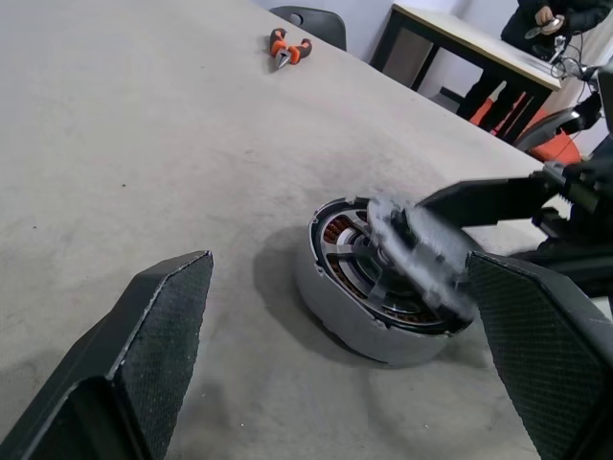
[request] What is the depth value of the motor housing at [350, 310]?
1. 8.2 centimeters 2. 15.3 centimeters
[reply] 2.
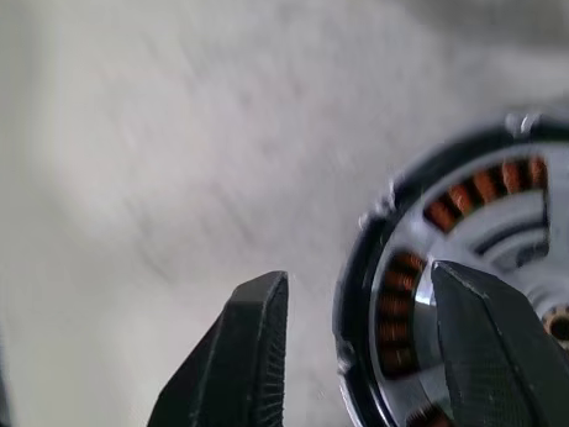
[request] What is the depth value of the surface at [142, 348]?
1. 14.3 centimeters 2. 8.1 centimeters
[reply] 1.
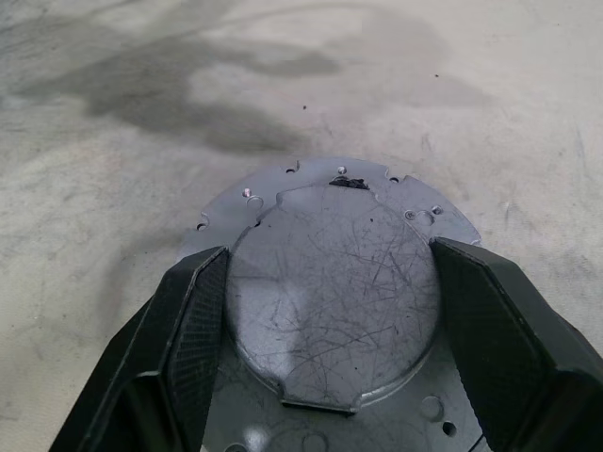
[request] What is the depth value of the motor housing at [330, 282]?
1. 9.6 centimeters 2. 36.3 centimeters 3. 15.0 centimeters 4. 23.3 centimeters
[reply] 1.
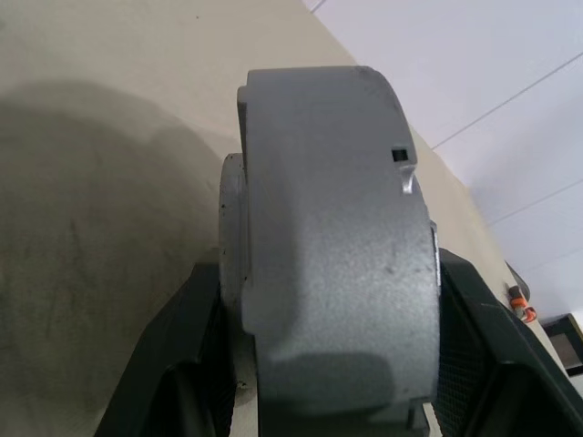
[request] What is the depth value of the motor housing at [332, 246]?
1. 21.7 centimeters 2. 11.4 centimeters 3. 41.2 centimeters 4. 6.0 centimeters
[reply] 4.
